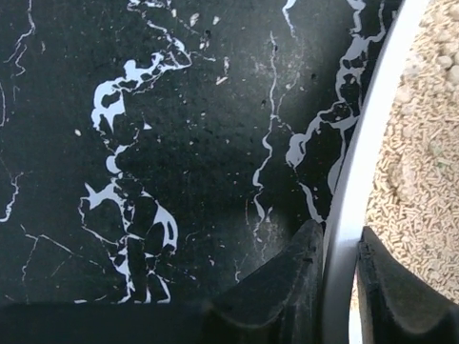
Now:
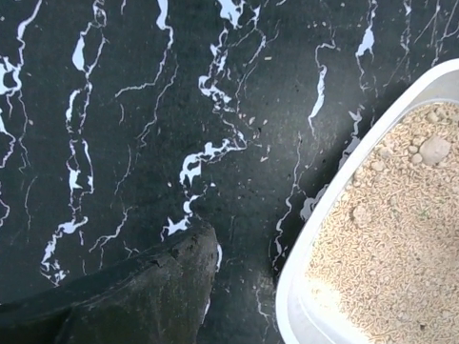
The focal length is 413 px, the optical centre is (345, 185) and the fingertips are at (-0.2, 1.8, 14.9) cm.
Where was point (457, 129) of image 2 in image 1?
out of view
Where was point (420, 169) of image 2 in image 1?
out of view
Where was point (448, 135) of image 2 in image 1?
out of view
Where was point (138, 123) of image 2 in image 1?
[4, 35]
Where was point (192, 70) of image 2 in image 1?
out of view
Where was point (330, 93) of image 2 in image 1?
out of view
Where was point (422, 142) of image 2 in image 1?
[456, 49]
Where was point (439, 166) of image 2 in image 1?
out of view
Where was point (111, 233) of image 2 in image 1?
out of view
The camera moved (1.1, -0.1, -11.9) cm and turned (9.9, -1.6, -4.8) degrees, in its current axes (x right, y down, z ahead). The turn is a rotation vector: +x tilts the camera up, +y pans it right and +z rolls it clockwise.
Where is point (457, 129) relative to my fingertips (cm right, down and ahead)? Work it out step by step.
Match in image 1: out of view, so can't triangulate
Depth ≈ 38.4 cm
Right of the camera = (x − centre x) × depth / focal length = (457 − 345) × 38.4 / 413 = 10.4 cm
Down from the camera = (y − centre y) × depth / focal length = (129 − 185) × 38.4 / 413 = -5.2 cm
From the fingertips = (right, down, depth) − fingertips = (10.4, -5.2, 38.4) − (-0.2, 1.8, 14.9) = (10.6, -7.0, 23.5) cm
Between the fingers? no
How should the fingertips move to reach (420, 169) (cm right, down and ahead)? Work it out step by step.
Match in image 1: out of view, so can't triangulate
Depth ≈ 37.8 cm
Right of the camera = (x − centre x) × depth / focal length = (420 − 345) × 37.8 / 413 = 6.9 cm
Down from the camera = (y − centre y) × depth / focal length = (169 − 185) × 37.8 / 413 = -1.5 cm
From the fingertips = (right, down, depth) − fingertips = (6.9, -1.5, 37.8) − (-0.2, 1.8, 14.9) = (7.1, -3.3, 22.9) cm
Between the fingers? no
